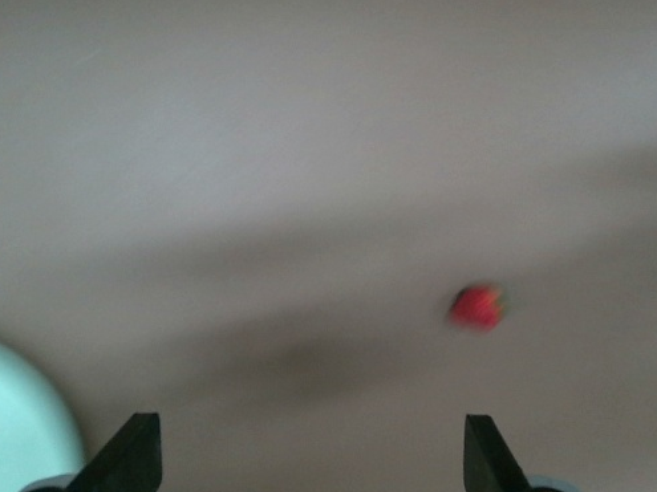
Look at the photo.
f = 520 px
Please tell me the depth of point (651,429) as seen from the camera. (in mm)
419 mm.
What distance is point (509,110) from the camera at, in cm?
36.9 cm.
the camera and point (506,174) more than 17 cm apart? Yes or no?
Yes.
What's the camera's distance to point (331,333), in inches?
14.2 in.
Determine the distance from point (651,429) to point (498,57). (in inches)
12.9 in.
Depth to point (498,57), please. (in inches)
14.3 in.
